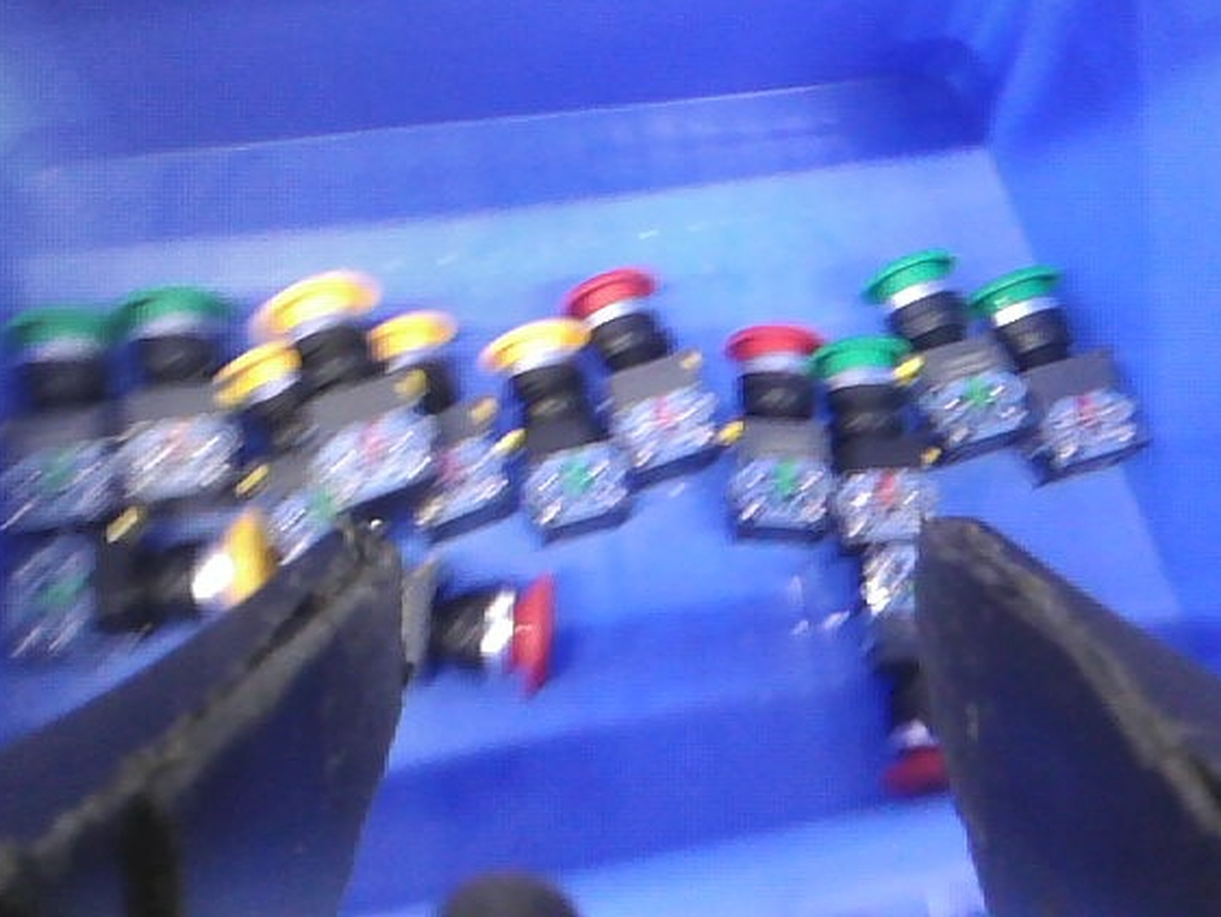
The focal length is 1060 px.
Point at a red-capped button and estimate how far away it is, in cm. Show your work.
Pixel: (618, 285)
Edges: (562, 307), (650, 275)
Span in the image = sqrt((650 - 562)^2 + (307 - 275)^2) = 94 px
Real span: about 3.5 cm
Depth = focal length * real span / span in the image = 1060 * 3.5 / 94 = 39.5 cm
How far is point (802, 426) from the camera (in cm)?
37.8
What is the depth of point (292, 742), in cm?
8.7
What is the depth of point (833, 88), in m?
0.483
